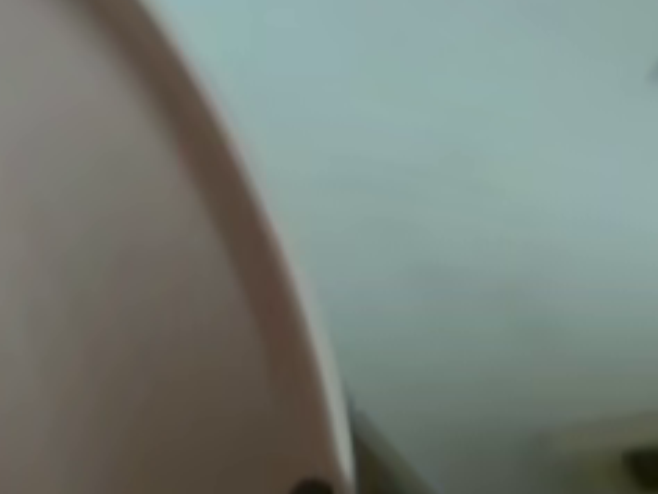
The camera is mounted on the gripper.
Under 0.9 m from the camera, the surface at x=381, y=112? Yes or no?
Yes
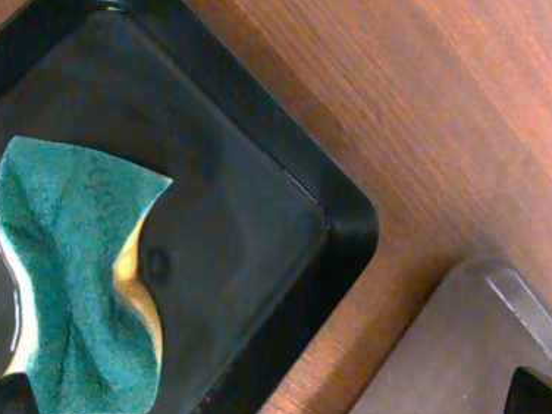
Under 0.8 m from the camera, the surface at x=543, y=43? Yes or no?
Yes
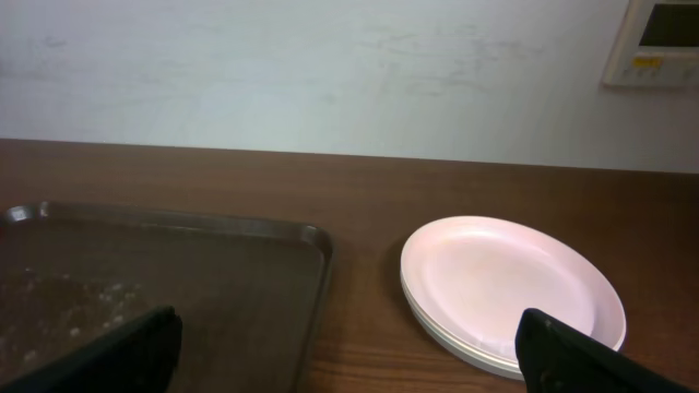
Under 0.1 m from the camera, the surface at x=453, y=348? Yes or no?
No
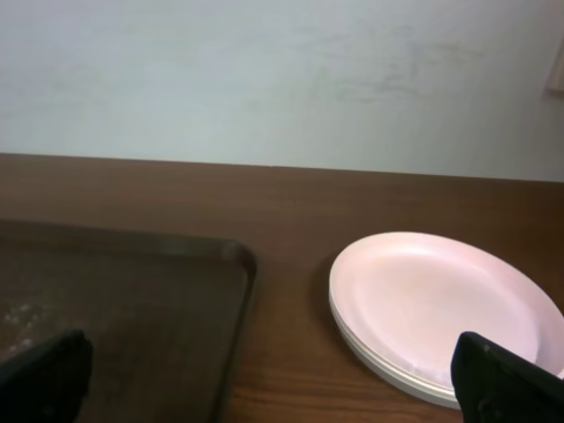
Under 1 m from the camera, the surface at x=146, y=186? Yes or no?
Yes
